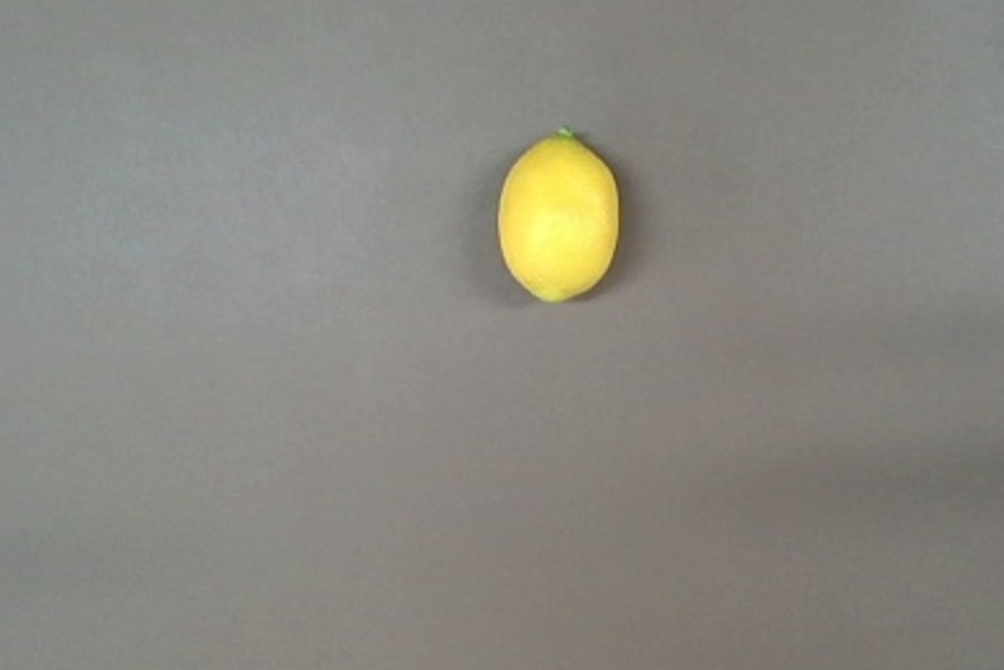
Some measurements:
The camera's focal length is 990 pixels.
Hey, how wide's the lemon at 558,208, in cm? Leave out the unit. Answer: 6.3
